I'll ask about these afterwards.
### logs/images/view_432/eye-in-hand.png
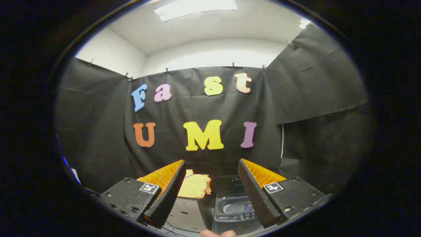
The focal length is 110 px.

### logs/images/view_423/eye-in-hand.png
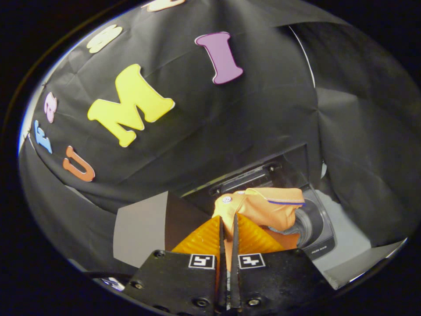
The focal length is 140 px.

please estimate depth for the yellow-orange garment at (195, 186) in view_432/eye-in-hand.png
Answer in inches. 18 inches
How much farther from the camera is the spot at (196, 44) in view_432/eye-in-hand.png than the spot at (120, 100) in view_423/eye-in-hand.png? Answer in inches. 38 inches
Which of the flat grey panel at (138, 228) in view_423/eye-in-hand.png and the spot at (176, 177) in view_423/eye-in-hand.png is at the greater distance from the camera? the spot at (176, 177) in view_423/eye-in-hand.png
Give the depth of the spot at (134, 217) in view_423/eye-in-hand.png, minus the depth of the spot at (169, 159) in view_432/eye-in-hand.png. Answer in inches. -23 inches
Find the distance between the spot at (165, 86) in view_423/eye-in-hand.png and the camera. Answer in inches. 18 inches
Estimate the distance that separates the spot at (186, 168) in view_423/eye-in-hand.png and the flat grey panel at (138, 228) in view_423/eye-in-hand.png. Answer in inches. 19 inches
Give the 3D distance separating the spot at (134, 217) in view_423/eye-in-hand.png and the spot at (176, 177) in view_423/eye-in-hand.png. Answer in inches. 18 inches
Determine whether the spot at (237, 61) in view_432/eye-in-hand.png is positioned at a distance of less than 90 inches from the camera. yes
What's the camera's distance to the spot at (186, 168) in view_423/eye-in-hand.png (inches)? 31 inches
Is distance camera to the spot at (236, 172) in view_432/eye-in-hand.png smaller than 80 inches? yes
